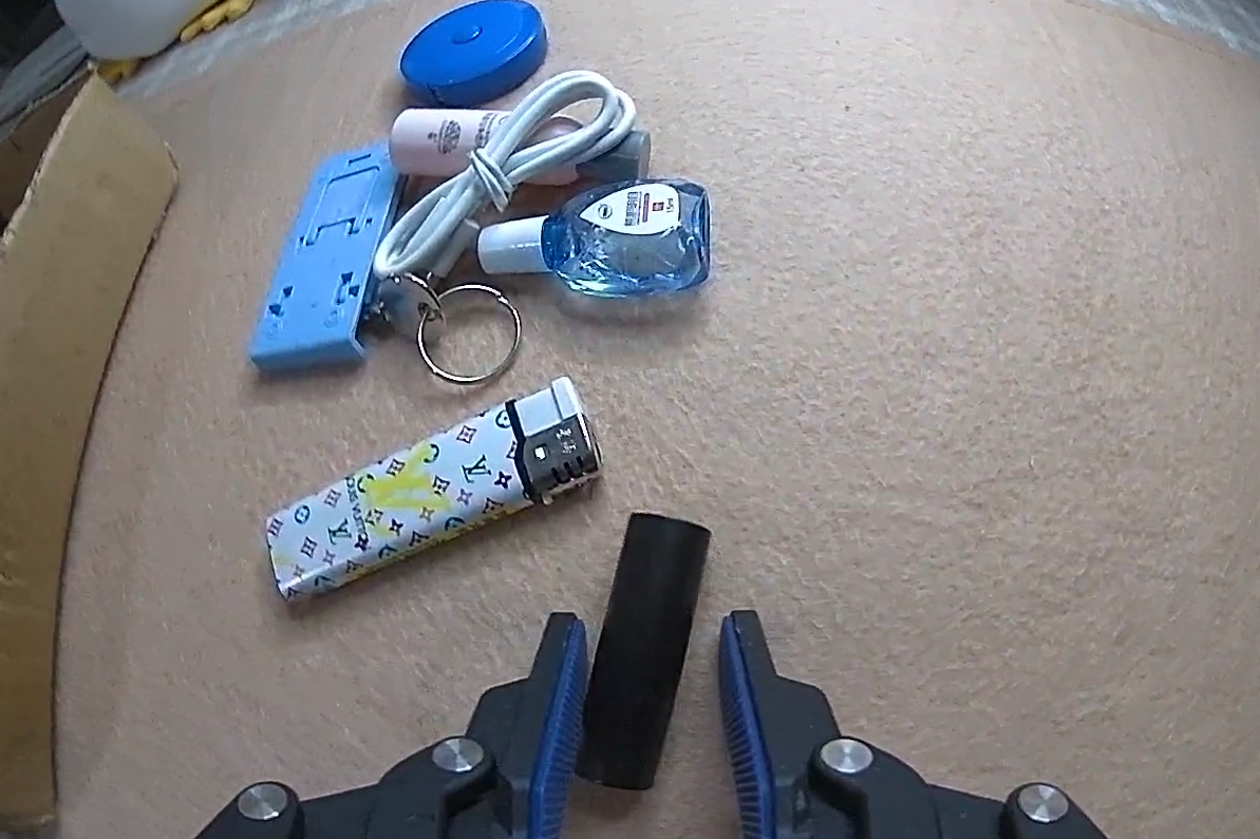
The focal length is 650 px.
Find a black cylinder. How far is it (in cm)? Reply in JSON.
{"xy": [649, 640], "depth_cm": 11.6}
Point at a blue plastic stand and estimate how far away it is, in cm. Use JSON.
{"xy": [321, 270], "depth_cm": 15.8}
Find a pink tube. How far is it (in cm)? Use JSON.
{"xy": [448, 138], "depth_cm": 15.1}
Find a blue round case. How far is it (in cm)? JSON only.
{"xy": [474, 43], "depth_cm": 17.3}
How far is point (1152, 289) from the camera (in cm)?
13.7
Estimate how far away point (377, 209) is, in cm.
16.2
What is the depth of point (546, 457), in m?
0.132
